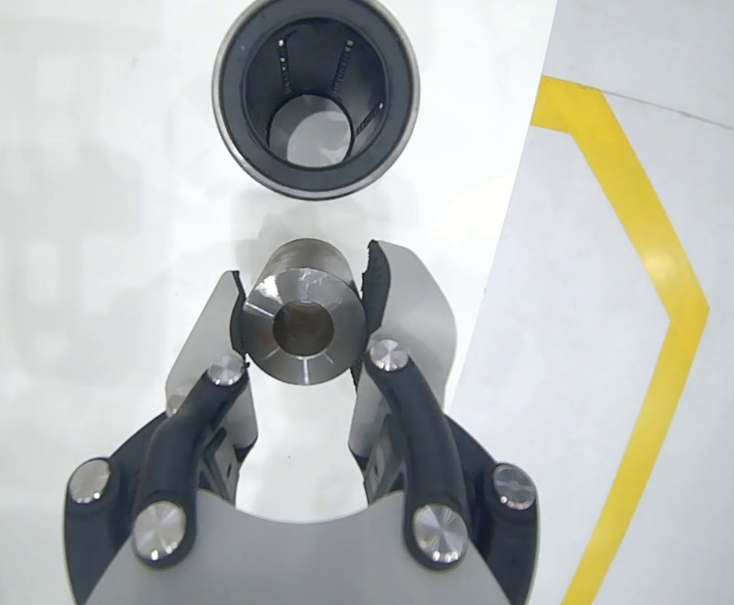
Input: depth check: the spot at pixel <595, 446> beyond the larger metal sleeve at <314, 109>? Answer in JSON.
Output: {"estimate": true}
Input: How far into the scene is the small hollow metal cylinder at <301, 335>, counting from the camera? Give it in inches. Answer in JSON.
Output: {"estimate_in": 4.1}
Input: Need depth of the spot at pixel <541, 595> from the camera. Give it in inches. Answer in JSON.
Output: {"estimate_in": 43.6}
Input: Which object lies further away from the lens, the spot at pixel <523, 263> or the spot at pixel <239, 68>? Answer in JSON.
Output: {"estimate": "spot at pixel <523, 263>"}
Input: Distance of the larger metal sleeve at <314, 109> relative to the small hollow metal cylinder at <301, 335>? Give it in inches. Answer in JSON.
Output: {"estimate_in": 3.9}
Input: Is it the case that the spot at pixel <461, 167> is closer to the camera than the spot at pixel <696, 189>? Answer in JSON.
Output: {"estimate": true}
Input: distance from camera to the spot at pixel <135, 196>? Give it in inches. Answer in JSON.
Output: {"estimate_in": 5.7}
